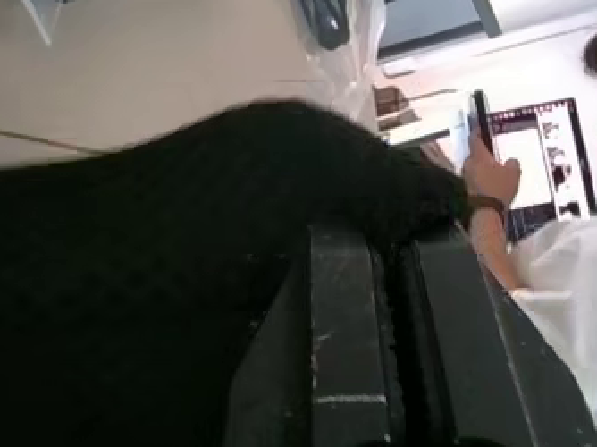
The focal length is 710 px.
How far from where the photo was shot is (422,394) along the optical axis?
65 mm

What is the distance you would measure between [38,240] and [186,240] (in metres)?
0.024

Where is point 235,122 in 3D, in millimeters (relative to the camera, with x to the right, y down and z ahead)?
(-9, -15, 104)

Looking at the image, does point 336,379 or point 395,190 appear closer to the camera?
point 336,379

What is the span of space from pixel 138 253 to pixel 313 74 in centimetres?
41.7

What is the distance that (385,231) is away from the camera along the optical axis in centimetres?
9.0

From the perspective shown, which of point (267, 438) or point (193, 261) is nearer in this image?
point (267, 438)

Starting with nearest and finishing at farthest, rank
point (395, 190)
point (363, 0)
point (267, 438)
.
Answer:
1. point (267, 438)
2. point (395, 190)
3. point (363, 0)

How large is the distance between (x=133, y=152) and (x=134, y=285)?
2.3 centimetres

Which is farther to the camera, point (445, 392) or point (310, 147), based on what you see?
point (310, 147)

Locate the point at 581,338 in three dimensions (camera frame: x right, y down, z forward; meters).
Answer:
(0.327, 0.132, 0.808)

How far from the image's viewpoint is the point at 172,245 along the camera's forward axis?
0.097 metres

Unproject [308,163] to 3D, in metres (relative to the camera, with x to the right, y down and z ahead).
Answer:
(0.002, -0.008, 0.098)

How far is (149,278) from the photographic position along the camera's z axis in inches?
3.79

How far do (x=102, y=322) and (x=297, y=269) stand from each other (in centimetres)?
3.3

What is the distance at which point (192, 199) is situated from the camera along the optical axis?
9.9cm

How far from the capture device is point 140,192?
0.102m

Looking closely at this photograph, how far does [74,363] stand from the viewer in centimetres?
9.9

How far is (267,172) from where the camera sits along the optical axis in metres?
0.098

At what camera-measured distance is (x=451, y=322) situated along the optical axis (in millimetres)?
70

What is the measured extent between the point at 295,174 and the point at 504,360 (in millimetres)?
42

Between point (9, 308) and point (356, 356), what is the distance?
59 mm

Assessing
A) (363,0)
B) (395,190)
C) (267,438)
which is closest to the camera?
(267,438)
